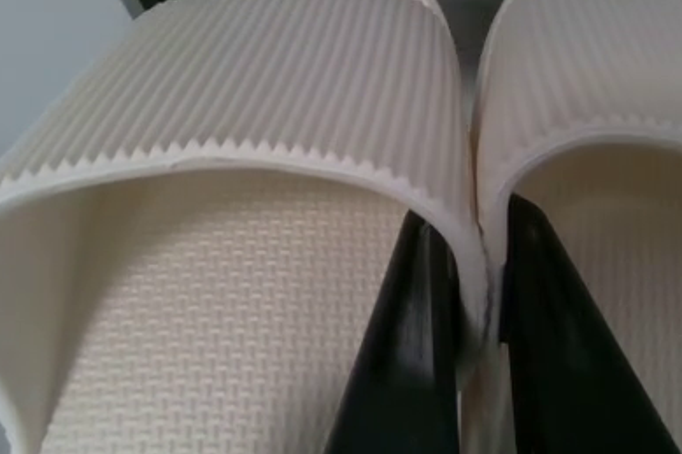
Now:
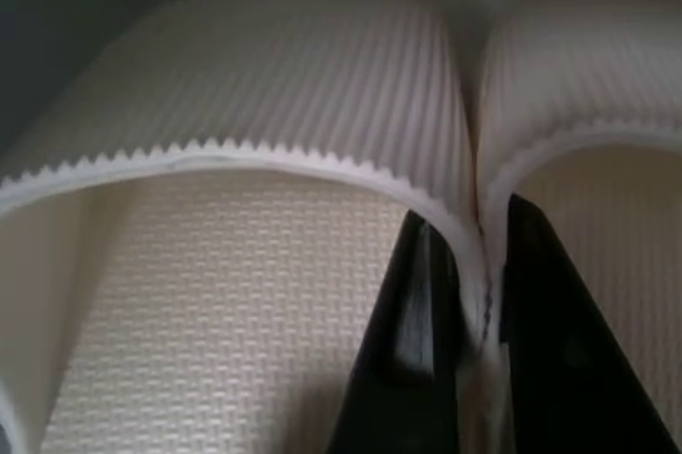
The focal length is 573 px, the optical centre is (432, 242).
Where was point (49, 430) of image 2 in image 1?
moved
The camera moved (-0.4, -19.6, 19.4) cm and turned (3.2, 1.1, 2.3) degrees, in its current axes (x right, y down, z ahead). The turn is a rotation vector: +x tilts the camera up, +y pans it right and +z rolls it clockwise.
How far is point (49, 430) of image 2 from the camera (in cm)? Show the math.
Same point in image 1: it moved, so can't triangulate
Depth ≈ 11.5 cm
